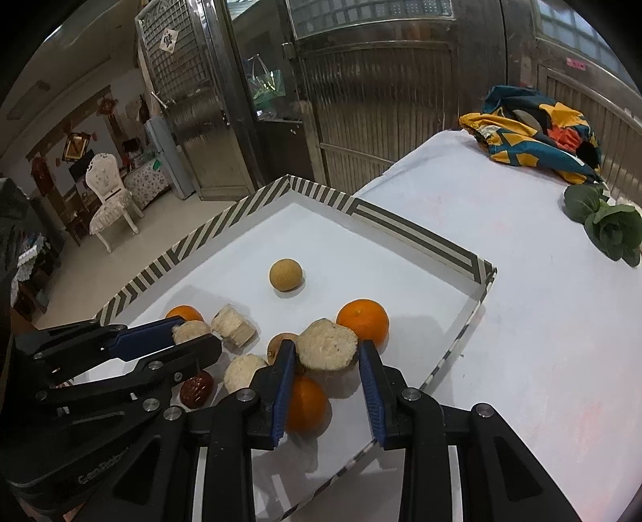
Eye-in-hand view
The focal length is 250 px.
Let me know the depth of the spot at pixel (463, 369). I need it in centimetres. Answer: Approximately 13.1 centimetres.
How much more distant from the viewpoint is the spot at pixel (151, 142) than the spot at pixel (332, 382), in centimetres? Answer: Approximately 158.2 centimetres.
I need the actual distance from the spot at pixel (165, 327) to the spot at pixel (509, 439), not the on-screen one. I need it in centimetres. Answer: Approximately 17.9 centimetres.
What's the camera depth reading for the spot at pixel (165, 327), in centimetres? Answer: Approximately 13.3 centimetres.
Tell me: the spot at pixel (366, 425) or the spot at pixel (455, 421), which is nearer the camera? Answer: The spot at pixel (455, 421).
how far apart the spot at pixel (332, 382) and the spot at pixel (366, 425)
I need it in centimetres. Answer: Approximately 3.4 centimetres.
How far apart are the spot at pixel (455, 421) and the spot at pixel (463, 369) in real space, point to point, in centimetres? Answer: Approximately 7.9 centimetres.
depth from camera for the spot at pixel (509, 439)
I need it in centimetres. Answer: Approximately 4.8 centimetres.
